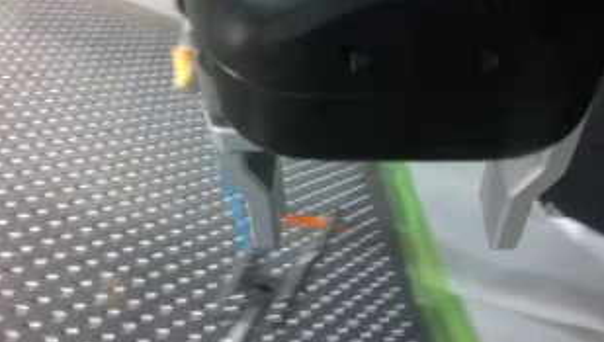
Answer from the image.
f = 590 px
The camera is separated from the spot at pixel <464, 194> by 73.3 cm.
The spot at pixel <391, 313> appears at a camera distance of 46.9 cm.
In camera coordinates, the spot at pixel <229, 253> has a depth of 45.7 cm.
